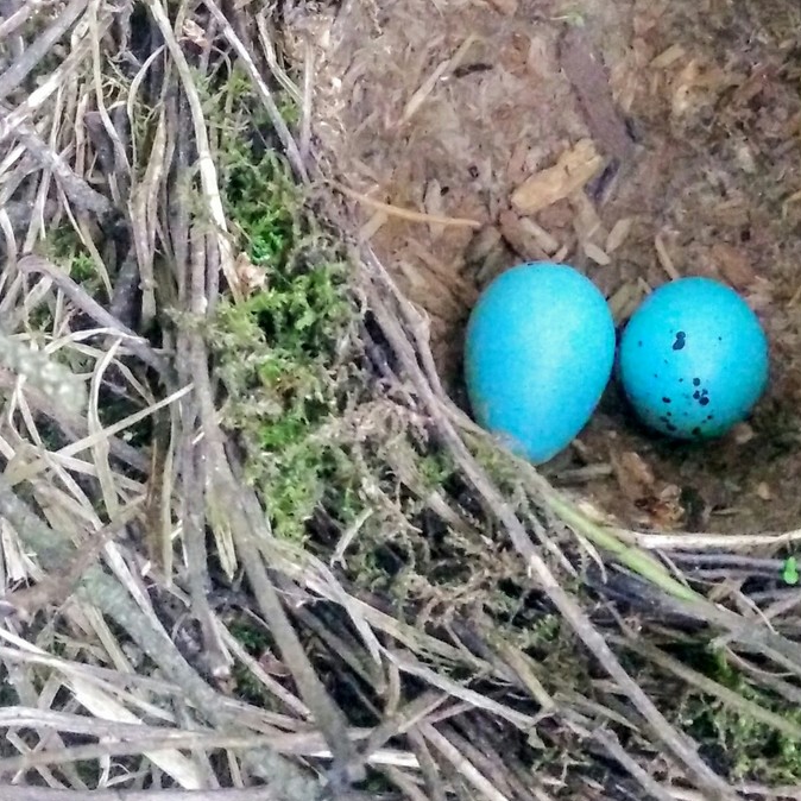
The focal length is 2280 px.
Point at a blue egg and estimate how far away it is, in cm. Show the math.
Position in the image: (538, 358)
Edges: (525, 455), (549, 266)
Size in pixels = sqrt((549 - 525)^2 + (455 - 266)^2) = 191 px
Physical size: about 2.6 cm
Distance = focal length * physical size / size in pixels = 2280 * 2.6 / 191 = 31.0 cm
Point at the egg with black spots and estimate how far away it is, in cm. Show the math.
Position in the image: (692, 360)
Edges: (682, 437), (705, 277)
Size in pixels = sqrt((705 - 682)^2 + (437 - 277)^2) = 162 px
Physical size: about 2.3 cm
Distance = focal length * physical size / size in pixels = 2280 * 2.3 / 162 = 32.4 cm
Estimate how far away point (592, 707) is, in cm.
25.1
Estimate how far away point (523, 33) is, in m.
0.342
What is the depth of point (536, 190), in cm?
35.0
